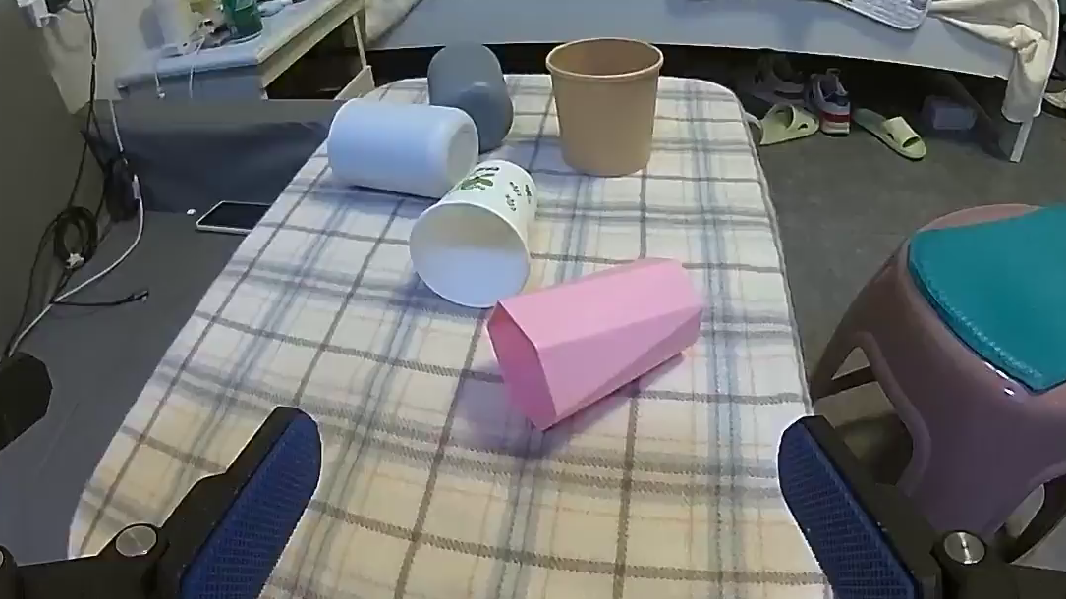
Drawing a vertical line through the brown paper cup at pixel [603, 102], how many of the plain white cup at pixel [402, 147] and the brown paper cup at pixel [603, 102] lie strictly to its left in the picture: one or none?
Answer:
one
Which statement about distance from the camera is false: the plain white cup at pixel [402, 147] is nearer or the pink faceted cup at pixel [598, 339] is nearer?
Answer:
the plain white cup is nearer
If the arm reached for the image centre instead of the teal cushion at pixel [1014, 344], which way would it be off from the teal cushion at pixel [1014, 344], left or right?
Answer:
left
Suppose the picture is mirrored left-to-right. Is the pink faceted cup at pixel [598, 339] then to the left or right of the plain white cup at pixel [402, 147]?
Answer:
left
